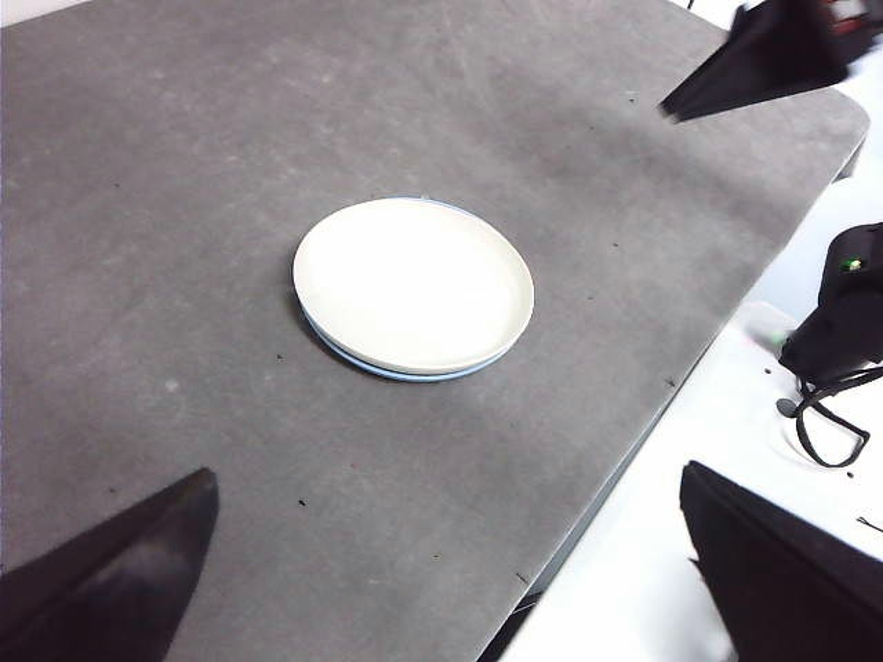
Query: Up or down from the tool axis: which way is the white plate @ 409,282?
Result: Down
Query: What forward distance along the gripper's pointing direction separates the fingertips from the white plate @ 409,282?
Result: 43 centimetres
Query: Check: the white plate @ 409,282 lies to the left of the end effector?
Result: Yep
